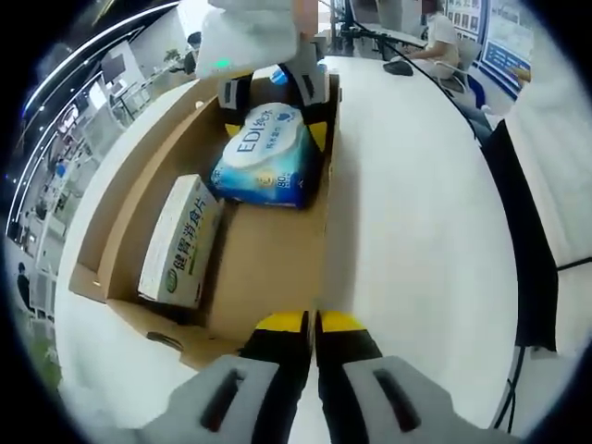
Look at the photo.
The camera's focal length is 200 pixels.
- Does the gap between the lens and the surface at (373, 147) exceed 32cm? (yes/no)
= No.
- What's the z-distance of the surface at (316, 222) from the camera? Use cm.
= 19.4
- Give me the range from the camera to the surface at (388, 89). Use cm.
= 32.9
- Tell me if the surface at (171, 164) is nearer to the camera than 9.7cm. (yes/no)
= No.
- Does the gap between the lens and the surface at (312, 144) exceed 13cm? (yes/no)
= Yes.
- I need to know which is nearer the camera, the surface at (323, 332) or the surface at (340, 201).
= surface at (323, 332)
